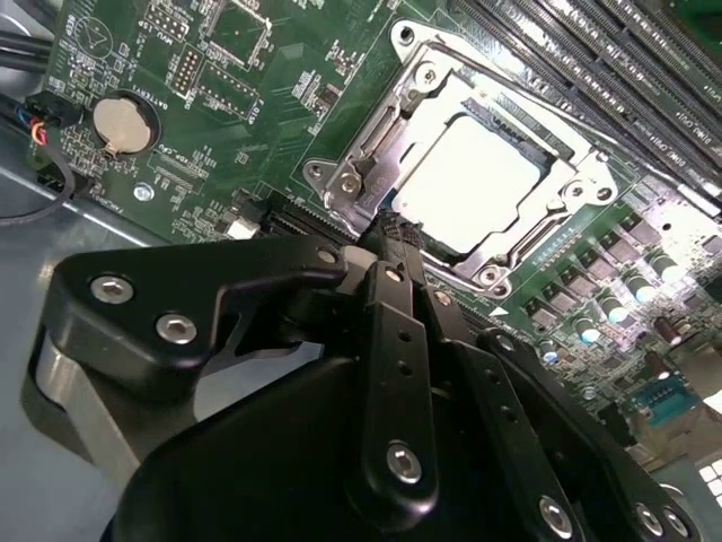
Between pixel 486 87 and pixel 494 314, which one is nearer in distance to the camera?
pixel 486 87

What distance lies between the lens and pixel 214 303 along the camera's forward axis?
78mm

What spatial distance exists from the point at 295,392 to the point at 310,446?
0.01m

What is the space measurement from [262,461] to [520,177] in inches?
5.25

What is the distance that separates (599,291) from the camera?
7.56 inches

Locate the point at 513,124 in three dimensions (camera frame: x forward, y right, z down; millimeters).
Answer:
(154, 54, -50)

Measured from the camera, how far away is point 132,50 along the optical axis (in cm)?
14.8

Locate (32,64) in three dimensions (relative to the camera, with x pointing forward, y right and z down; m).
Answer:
(0.162, -0.120, -0.075)

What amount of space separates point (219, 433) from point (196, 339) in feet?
0.05

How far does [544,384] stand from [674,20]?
0.385 feet

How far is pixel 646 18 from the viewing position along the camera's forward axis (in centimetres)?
13.4

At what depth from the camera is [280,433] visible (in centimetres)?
6.7

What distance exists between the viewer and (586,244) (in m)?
0.18

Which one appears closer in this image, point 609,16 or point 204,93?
point 609,16

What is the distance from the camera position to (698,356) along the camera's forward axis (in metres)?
0.20

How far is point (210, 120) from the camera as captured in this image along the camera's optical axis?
16.0 cm

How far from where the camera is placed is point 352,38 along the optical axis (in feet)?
0.47

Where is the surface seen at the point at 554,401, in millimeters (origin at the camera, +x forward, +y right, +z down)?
(101, 45, 30)

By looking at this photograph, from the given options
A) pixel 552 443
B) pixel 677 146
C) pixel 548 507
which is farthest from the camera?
pixel 677 146

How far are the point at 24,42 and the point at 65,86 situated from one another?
25 millimetres

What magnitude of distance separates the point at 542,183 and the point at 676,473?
156 millimetres

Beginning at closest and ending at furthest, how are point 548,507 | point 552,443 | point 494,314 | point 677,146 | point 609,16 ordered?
point 548,507
point 552,443
point 609,16
point 677,146
point 494,314

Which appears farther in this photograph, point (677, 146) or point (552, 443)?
point (677, 146)
